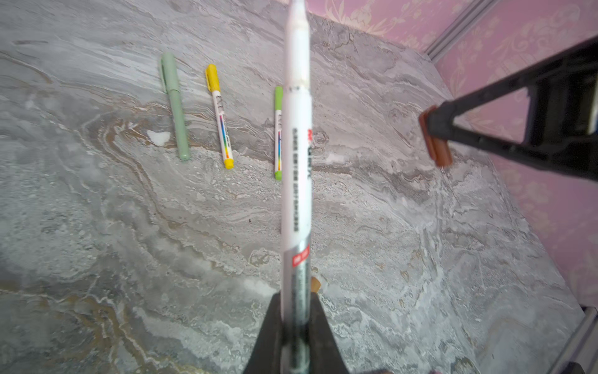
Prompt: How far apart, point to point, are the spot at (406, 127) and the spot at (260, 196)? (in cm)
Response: about 35.6 centimeters

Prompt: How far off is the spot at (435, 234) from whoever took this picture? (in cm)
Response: about 34.2 centimeters

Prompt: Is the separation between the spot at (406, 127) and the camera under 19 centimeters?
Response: no

